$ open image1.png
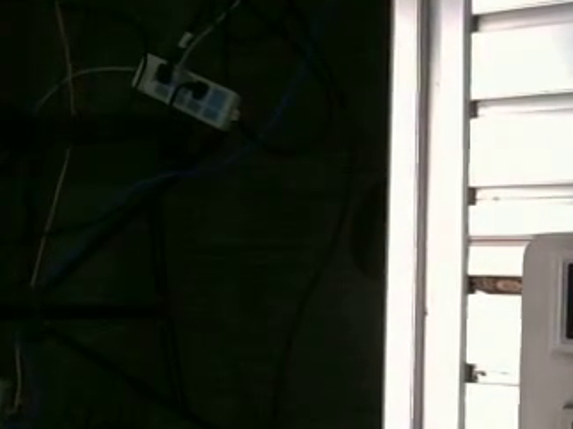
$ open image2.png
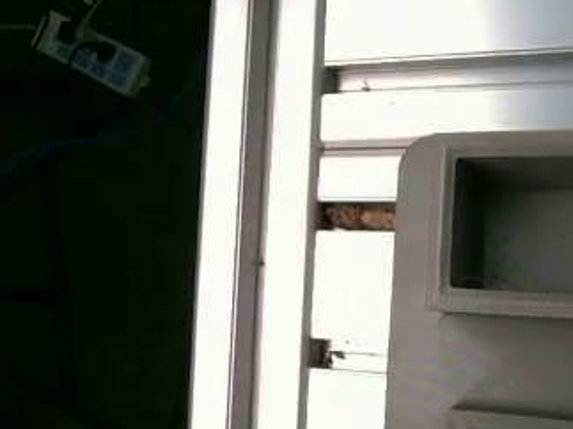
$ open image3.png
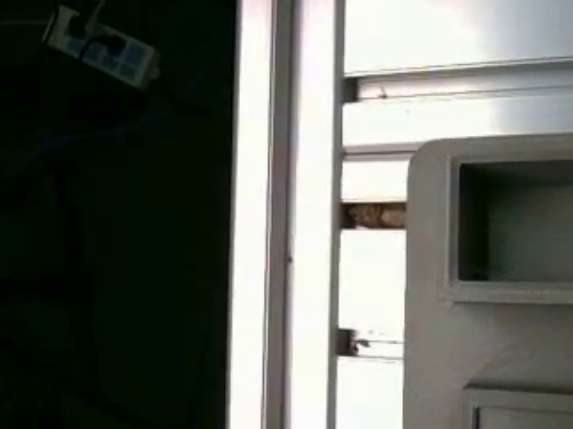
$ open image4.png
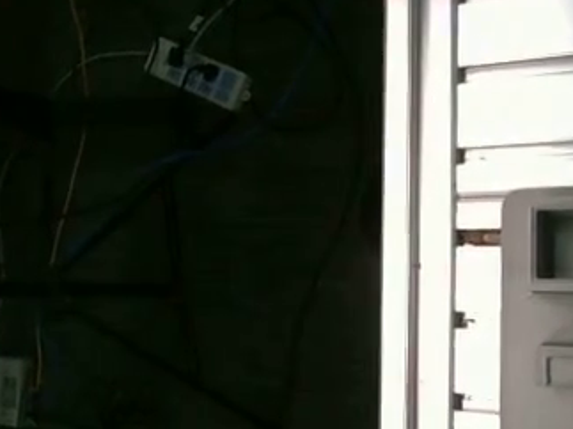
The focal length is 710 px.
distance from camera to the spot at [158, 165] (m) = 1.31
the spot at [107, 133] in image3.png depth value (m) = 1.13
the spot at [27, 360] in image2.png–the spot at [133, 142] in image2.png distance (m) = 0.36
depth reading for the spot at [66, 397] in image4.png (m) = 1.37
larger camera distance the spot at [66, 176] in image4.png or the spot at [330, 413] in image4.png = spot at [66, 176] in image4.png
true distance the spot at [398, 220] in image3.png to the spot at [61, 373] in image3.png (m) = 1.08
